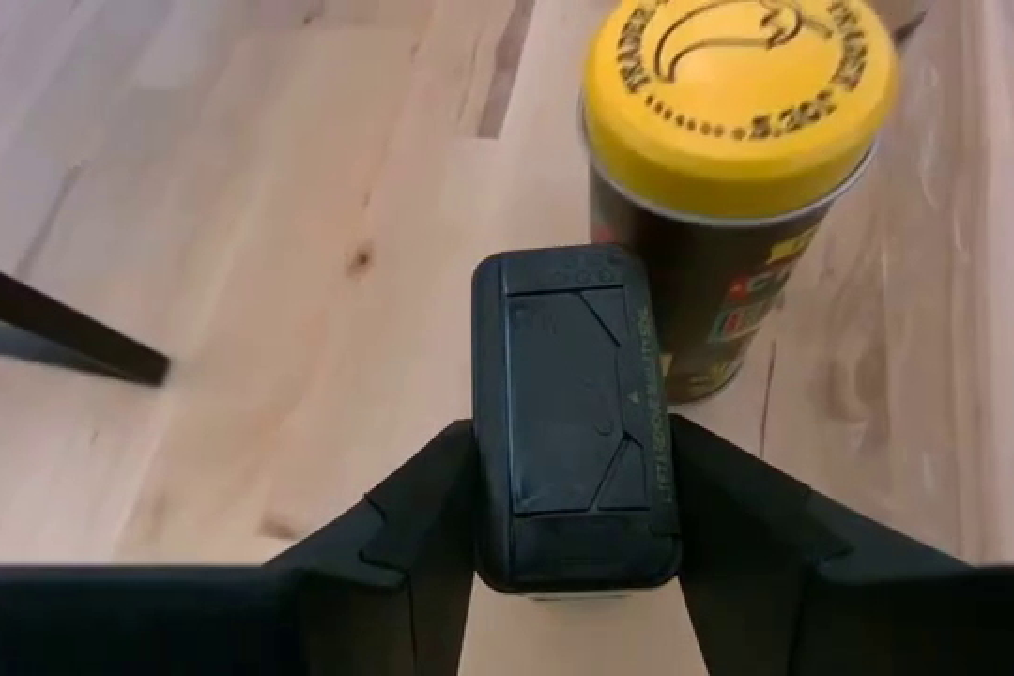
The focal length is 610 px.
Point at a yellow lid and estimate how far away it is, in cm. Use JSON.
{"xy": [740, 87], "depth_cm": 9.1}
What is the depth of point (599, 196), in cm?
10.9
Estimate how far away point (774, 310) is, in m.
0.19
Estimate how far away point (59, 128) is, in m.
0.26
